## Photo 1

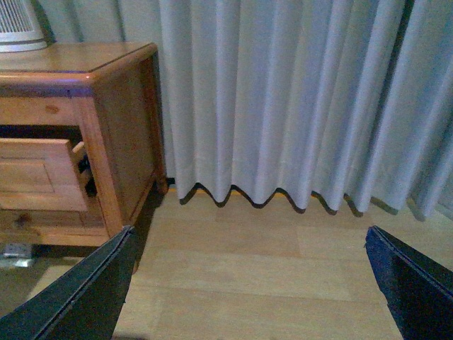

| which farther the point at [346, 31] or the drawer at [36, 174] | The point at [346, 31] |
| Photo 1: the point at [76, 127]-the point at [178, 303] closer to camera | The point at [76, 127] |
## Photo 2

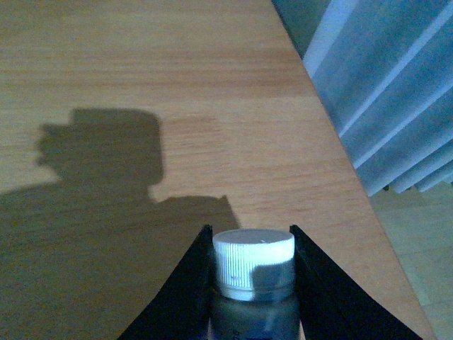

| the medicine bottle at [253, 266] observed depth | 7.7 cm |
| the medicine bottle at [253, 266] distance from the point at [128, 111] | 14.5 cm |
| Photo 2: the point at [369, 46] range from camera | 38.8 cm |
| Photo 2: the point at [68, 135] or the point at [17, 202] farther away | The point at [68, 135] |
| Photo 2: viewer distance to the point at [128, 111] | 18.4 cm |
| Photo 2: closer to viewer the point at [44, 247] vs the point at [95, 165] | The point at [44, 247] |
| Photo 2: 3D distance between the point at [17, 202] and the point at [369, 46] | 43.5 cm |
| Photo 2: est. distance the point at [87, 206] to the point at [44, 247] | 2.7 cm |
